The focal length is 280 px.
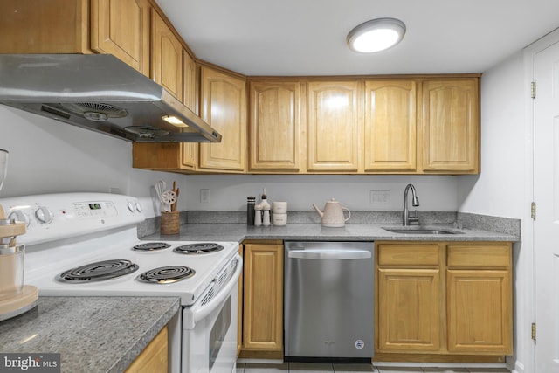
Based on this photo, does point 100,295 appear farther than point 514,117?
No

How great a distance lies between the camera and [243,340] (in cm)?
196

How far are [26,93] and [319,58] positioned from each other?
1677 mm

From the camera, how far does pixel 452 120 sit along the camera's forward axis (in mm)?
2268

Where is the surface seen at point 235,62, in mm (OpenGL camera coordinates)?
(-326, 915, -2072)

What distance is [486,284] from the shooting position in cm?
192

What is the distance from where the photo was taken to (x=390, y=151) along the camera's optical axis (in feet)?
7.49

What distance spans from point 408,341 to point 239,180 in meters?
1.82

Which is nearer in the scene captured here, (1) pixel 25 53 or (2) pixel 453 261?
(1) pixel 25 53

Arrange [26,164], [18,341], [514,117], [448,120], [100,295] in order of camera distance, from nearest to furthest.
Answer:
[18,341], [100,295], [26,164], [514,117], [448,120]

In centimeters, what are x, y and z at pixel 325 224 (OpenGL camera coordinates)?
(39, -32, -238)

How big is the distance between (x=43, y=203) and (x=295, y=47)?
5.28 feet

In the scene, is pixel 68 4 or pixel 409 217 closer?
pixel 68 4

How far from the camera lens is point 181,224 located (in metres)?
2.44

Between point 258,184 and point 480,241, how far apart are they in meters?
1.75

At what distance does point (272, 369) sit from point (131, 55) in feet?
6.76

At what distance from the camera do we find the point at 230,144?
2207 mm

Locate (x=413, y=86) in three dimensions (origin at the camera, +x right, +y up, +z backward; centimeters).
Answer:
(109, 82, -228)

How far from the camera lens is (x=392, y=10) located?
1.46 m

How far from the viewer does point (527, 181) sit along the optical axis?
71.4 inches

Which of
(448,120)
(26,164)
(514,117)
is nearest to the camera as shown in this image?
(26,164)

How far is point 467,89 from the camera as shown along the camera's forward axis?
2.27 m

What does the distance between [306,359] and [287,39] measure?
2142mm
